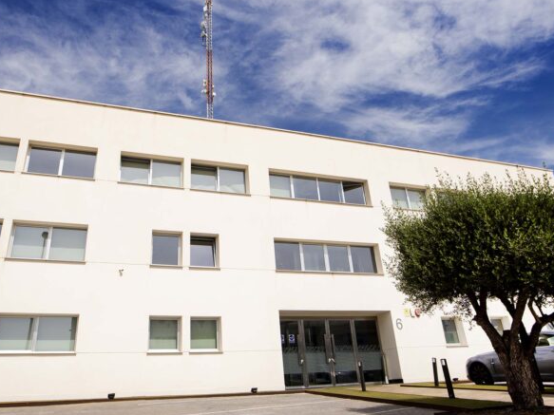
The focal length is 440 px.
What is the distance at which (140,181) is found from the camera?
703 inches

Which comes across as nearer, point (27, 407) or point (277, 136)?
point (27, 407)

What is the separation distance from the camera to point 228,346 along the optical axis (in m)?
17.0

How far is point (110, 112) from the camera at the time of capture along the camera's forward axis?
58.7ft

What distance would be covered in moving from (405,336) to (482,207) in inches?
428

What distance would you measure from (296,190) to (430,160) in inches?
326

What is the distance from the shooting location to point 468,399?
1304 cm

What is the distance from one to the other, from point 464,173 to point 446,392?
13199mm

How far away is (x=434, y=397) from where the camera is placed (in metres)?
13.8

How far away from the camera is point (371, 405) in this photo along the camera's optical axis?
13.3 metres

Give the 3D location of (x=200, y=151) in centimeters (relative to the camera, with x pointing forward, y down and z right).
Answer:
(1908, -251, -338)

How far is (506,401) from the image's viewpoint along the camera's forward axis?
12149 millimetres

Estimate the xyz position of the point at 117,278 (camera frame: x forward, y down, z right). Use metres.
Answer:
(15.94, 2.53, -5.82)

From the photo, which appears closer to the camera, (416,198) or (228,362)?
(228,362)

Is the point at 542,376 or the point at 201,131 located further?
the point at 201,131

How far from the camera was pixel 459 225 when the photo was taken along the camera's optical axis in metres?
10.9

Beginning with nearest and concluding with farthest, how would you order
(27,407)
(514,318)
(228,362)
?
(514,318)
(27,407)
(228,362)

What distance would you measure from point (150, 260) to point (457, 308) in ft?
34.3

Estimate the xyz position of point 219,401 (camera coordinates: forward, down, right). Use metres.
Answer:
(15.05, 6.25, -1.92)

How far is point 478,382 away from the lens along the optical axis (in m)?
17.7

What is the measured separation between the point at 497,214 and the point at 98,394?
518 inches

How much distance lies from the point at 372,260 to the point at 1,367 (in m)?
15.1

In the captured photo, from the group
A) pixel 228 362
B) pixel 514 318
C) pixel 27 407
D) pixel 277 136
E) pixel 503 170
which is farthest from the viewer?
pixel 503 170
